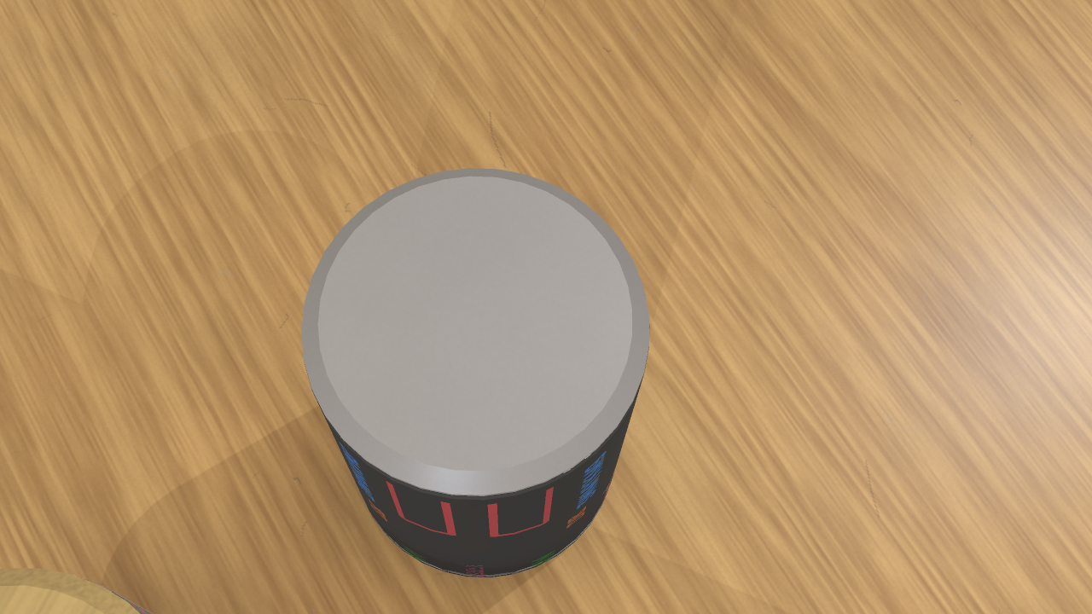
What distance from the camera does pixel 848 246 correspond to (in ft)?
1.334

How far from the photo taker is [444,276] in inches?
11.07

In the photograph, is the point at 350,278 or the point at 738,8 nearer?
the point at 350,278

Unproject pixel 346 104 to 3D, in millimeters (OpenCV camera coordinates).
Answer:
(-63, -64, 420)

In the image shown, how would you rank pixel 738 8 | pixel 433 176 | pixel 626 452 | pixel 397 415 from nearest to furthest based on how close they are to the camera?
pixel 397 415 < pixel 433 176 < pixel 626 452 < pixel 738 8

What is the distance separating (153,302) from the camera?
1.294 ft

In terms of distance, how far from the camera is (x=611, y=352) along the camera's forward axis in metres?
0.276

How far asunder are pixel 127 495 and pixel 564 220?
16.6 cm

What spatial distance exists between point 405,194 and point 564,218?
3.5cm

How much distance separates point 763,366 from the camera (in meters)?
0.392

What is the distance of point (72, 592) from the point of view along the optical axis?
10.11 inches

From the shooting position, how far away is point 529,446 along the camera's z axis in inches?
10.57

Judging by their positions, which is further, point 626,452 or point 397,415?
point 626,452

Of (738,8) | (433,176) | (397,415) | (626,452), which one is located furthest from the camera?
(738,8)

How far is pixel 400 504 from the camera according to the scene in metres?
0.295

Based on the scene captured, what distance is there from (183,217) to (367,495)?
12.9 cm

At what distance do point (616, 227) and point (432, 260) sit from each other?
0.438 ft

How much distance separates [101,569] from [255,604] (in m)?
0.044

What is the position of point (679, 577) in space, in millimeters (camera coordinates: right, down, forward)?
(37, 75, 369)

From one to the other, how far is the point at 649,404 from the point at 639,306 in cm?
10.9

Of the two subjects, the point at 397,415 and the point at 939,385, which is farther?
the point at 939,385

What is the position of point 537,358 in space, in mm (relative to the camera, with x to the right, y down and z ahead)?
(-2, 11, 275)

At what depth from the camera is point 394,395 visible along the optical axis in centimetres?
27.2
